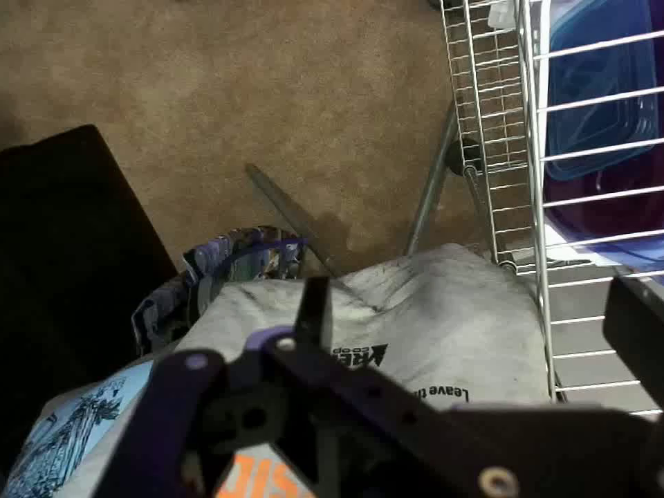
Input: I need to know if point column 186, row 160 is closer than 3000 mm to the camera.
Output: Yes
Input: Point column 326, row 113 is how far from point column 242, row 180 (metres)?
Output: Around 0.301 m, point to point.
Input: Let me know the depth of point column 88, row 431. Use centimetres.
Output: Its depth is about 42.5 cm.
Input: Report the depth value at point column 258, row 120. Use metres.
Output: Point column 258, row 120 sits about 1.325 m away.
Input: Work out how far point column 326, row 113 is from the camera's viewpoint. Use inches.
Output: I'd say 50.6 in.
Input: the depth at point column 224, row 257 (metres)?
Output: Roughly 0.651 m.
